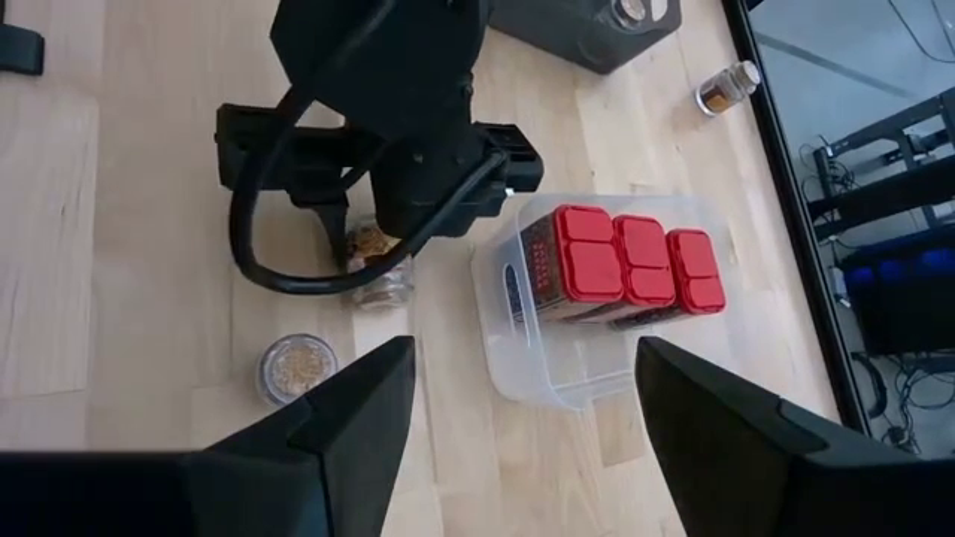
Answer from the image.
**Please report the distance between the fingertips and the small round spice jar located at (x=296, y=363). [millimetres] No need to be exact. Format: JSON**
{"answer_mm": 176}

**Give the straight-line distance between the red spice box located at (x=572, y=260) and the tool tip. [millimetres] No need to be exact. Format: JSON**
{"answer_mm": 210}

